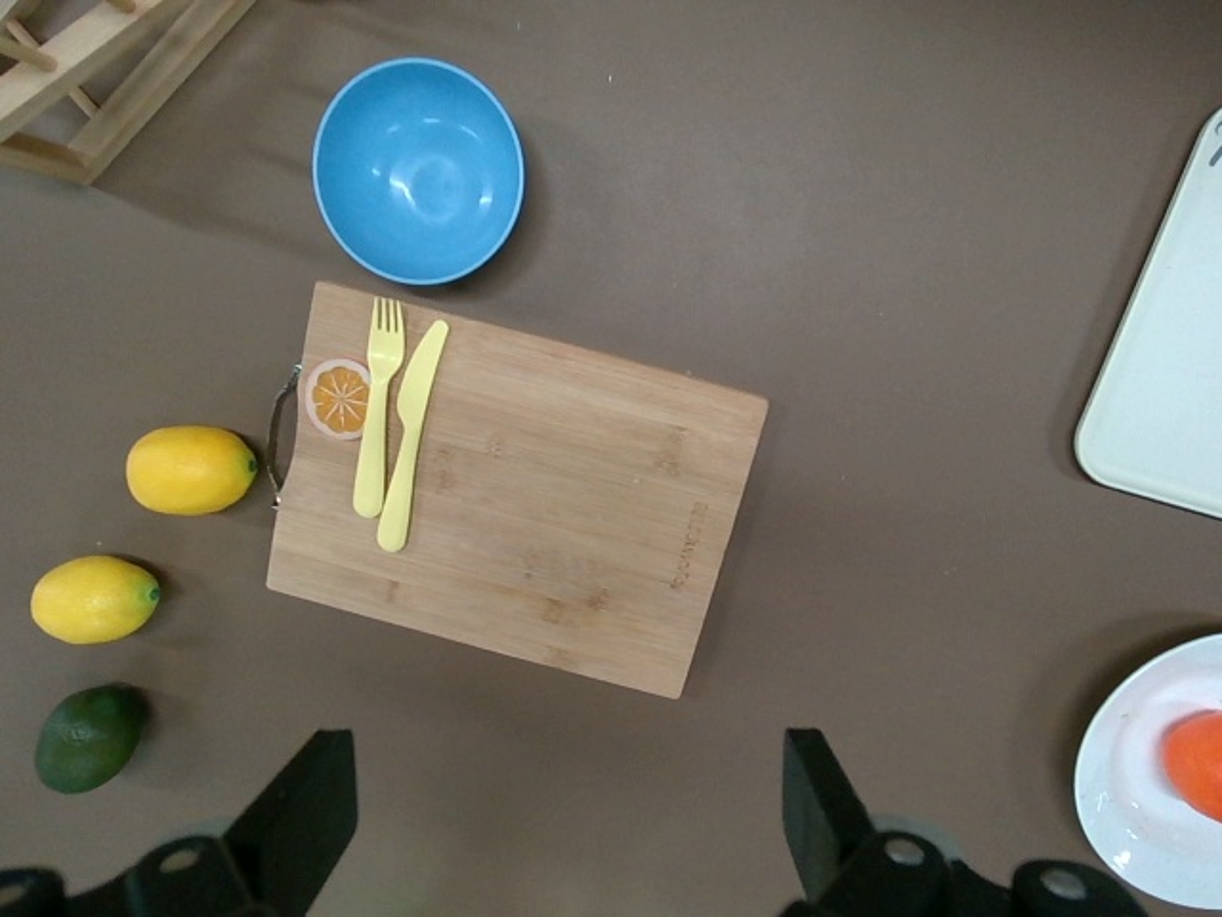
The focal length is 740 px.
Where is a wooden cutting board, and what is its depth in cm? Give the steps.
Location: (583, 472)
Edges: (296, 436), (725, 549)
Size in the image = sqrt((725 - 296)^2 + (549 - 436)^2) = 444 px
Actual size ≈ 32.3 cm
Distance from the camera = focal length * actual size / size in the image = 740 * 32.3 / 444 = 53.8 cm
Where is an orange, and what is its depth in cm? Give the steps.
Location: (337, 386)
Edges: (332, 435), (341, 357)
Size in the image = sqrt((341 - 332)^2 + (435 - 357)^2) = 79 px
Actual size ≈ 5.6 cm
Distance from the camera = focal length * actual size / size in the image = 740 * 5.6 / 79 = 52.5 cm
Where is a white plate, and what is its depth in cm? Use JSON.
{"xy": [1165, 849], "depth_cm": 57.0}
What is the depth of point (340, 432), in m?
0.534
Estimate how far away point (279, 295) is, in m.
0.535
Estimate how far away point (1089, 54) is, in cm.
47.5
